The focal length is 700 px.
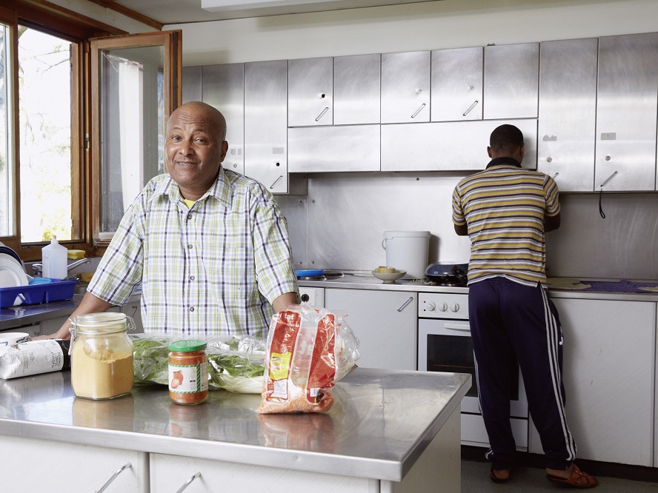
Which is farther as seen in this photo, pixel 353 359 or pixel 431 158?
pixel 431 158

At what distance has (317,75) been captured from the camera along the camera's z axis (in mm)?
4050

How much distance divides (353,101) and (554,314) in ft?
5.36

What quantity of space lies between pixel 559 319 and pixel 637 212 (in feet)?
3.00

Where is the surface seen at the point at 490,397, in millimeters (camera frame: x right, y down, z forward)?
(766, 717, 3318)

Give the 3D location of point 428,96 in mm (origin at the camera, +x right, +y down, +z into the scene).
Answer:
(548, -825, 3852)

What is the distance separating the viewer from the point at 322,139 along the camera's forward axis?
4.05 meters

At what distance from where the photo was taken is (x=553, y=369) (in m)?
3.19

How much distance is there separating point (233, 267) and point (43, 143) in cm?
245

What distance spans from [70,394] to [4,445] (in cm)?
16

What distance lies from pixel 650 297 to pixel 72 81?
3.36m

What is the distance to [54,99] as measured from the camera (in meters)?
4.02

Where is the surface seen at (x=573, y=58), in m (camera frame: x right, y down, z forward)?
(1.27, -0.98, 3.64)

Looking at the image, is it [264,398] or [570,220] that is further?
[570,220]

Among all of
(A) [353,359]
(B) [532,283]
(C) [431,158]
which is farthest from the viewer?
(C) [431,158]

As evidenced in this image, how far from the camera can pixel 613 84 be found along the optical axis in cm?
358

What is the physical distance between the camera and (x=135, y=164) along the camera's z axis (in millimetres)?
4148

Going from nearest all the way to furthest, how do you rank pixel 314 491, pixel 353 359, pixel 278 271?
pixel 314 491 < pixel 353 359 < pixel 278 271

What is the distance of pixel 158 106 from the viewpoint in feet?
13.5

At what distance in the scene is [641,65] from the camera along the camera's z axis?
3551 millimetres

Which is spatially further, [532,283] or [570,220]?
[570,220]

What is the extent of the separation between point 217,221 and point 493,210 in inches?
64.7

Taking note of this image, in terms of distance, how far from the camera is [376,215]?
4280 mm
